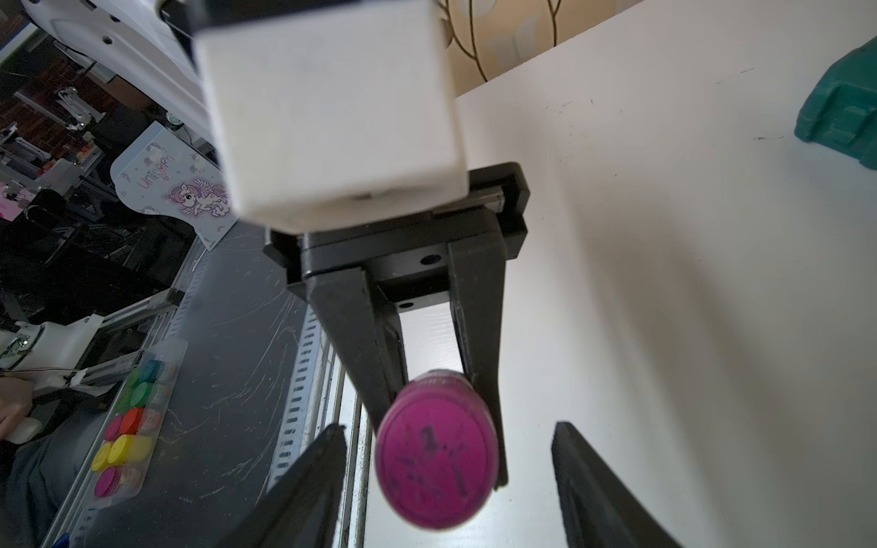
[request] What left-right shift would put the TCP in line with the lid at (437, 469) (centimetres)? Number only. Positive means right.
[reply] -0.2
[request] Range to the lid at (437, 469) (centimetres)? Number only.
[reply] 8.2
